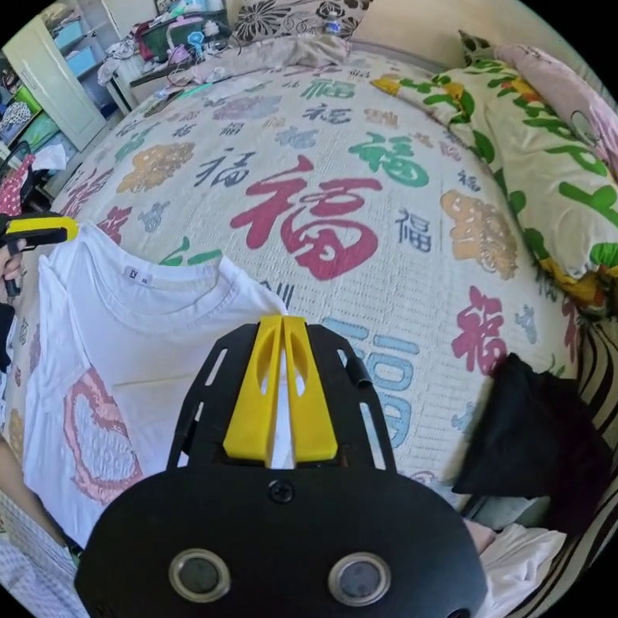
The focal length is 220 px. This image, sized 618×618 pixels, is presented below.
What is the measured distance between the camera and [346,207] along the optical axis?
1.002ft

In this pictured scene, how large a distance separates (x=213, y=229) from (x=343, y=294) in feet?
0.672

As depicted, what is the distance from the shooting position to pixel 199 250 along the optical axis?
11.00 inches

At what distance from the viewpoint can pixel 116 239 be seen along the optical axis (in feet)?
0.963

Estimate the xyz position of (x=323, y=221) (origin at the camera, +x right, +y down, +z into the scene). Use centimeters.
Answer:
(2.1, -12.1, 29.5)

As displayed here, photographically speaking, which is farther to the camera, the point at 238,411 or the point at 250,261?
the point at 250,261

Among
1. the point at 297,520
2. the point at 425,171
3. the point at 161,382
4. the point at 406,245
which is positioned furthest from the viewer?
the point at 425,171

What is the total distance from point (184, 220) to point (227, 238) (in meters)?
0.091

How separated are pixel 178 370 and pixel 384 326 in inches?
10.06

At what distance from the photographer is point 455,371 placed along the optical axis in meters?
0.249

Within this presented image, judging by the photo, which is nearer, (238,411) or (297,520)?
(297,520)

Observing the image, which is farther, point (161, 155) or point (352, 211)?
point (161, 155)

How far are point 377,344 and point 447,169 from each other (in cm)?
40.5

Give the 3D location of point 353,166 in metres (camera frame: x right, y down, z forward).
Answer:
(0.082, -0.246, 0.337)

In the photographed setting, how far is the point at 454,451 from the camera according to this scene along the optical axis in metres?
0.219

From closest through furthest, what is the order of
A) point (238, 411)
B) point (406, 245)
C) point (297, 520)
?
point (297, 520) < point (238, 411) < point (406, 245)

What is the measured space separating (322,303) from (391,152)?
1.129 feet

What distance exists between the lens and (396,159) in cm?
35.2

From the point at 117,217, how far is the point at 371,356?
509 millimetres

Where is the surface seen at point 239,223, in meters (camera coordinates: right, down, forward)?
(-0.096, -0.123, 0.292)

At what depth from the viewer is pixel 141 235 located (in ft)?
0.958

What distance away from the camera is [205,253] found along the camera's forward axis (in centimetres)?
27.7

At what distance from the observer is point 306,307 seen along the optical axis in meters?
0.259
